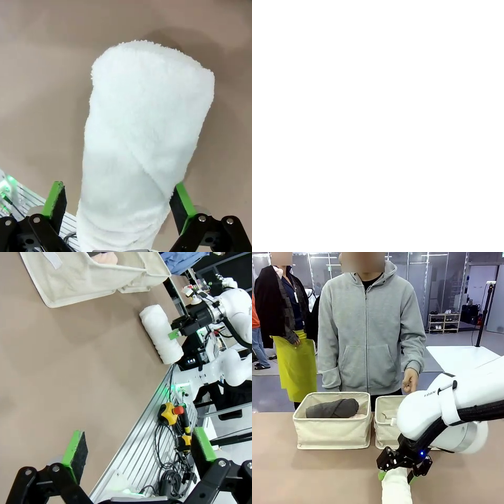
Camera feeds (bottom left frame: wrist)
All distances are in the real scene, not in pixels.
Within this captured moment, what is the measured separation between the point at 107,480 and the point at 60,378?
0.35 metres

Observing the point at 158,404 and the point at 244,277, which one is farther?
the point at 244,277

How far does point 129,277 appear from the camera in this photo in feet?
1.47

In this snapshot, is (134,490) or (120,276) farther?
(134,490)

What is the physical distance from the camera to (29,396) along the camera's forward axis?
0.887ft

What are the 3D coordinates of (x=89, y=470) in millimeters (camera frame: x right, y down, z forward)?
(-66, 165, 310)

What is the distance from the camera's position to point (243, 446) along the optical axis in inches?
85.80

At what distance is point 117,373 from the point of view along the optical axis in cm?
46.0

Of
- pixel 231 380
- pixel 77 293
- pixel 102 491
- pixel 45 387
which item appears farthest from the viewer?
pixel 231 380

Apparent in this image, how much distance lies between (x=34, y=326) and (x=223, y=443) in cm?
76.9

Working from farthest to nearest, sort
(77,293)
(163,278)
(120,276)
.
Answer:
(163,278) > (120,276) > (77,293)

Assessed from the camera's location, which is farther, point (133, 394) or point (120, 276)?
point (133, 394)

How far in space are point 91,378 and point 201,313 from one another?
1.386 ft

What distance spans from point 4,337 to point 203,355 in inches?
82.40

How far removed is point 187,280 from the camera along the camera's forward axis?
2518 mm

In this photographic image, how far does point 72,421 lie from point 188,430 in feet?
2.58

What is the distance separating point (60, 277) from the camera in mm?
303

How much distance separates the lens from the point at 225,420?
8.962ft

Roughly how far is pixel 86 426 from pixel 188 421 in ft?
2.46

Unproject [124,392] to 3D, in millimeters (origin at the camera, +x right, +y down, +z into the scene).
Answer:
(-3, 36, 458)

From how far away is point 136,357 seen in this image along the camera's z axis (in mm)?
548

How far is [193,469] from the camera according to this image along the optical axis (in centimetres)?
89.6

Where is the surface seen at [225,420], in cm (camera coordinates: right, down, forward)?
(159.0, 69.0, 273.2)
